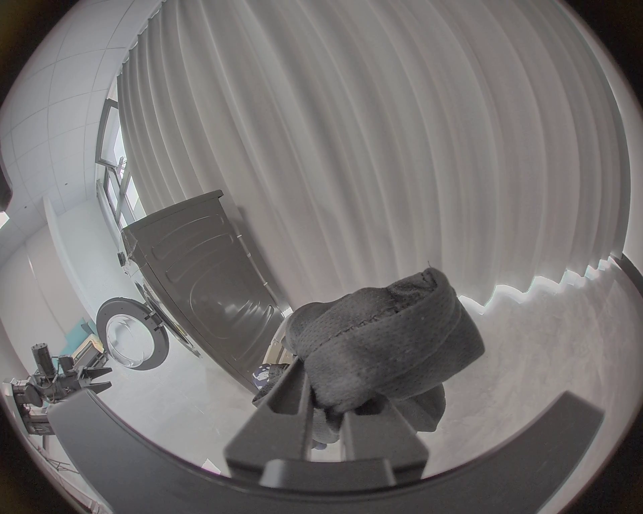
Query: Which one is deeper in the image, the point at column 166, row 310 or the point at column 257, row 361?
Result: the point at column 257, row 361
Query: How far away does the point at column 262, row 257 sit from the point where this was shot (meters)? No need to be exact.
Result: approx. 0.89 m
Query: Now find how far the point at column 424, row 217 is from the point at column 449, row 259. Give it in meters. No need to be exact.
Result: approx. 0.20 m
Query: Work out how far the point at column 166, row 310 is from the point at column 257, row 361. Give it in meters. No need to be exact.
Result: approx. 0.43 m
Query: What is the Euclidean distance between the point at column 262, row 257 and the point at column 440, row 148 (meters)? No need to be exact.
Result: approx. 0.90 m
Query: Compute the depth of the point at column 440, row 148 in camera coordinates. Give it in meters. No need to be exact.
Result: approx. 0.43 m
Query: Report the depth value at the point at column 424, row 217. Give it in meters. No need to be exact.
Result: approx. 0.61 m
